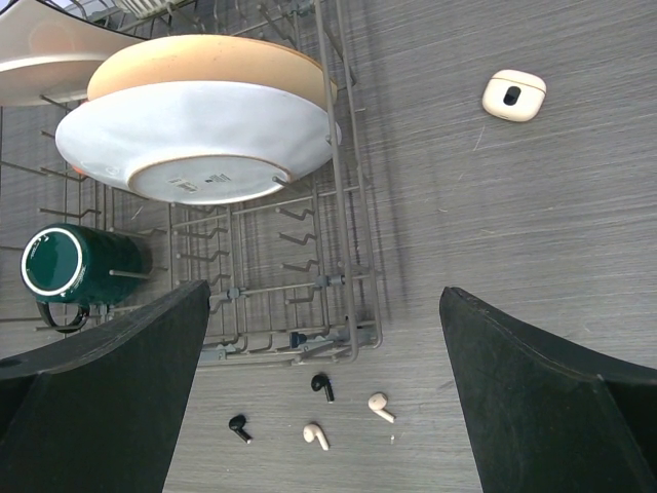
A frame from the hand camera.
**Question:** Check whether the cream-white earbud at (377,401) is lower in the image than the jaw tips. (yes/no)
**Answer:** Yes.

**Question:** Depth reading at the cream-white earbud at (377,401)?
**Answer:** Its depth is about 39.5 cm.

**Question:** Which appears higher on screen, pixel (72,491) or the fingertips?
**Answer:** The fingertips are higher in the 2D image.

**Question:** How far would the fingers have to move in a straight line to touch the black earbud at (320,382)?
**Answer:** About 29.6 cm straight-line.

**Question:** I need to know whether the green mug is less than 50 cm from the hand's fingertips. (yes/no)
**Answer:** Yes.

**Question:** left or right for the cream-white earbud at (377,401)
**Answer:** From what I can see, right.

